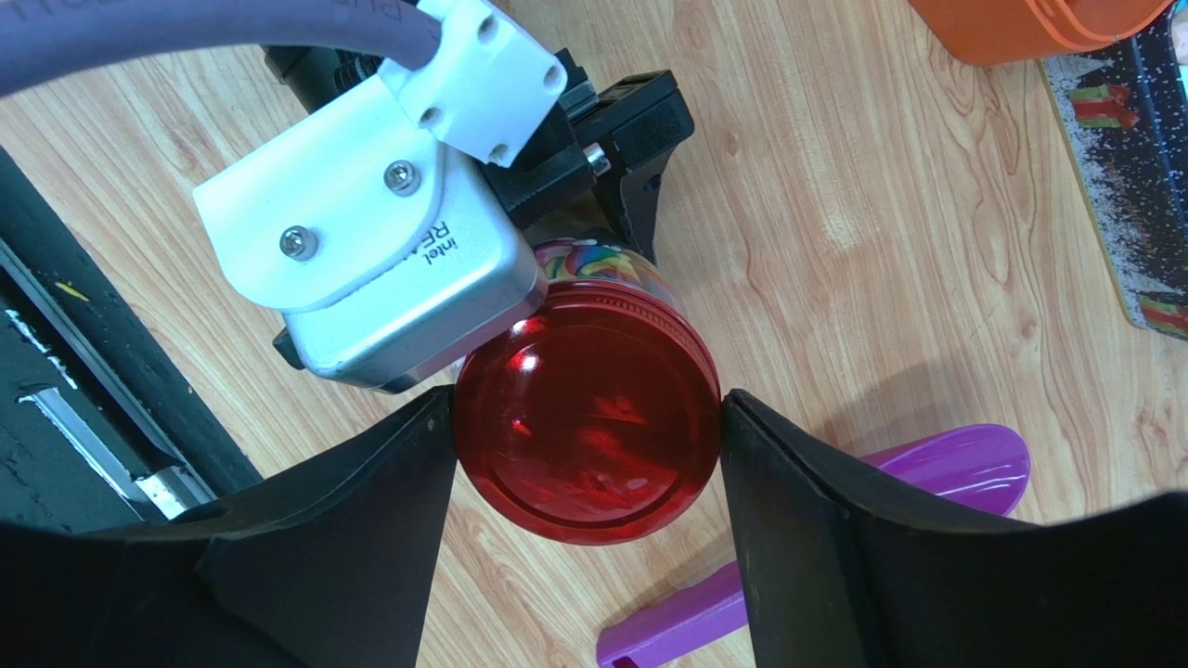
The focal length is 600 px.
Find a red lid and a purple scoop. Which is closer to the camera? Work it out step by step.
Red lid: pixel (587, 397), depth: about 13.1 cm
Purple scoop: pixel (967, 465), depth: about 25.9 cm
Depths: 13.1 < 25.9
Closer: red lid
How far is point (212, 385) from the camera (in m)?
0.266
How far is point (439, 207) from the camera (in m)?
0.098
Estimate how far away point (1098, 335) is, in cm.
30.3
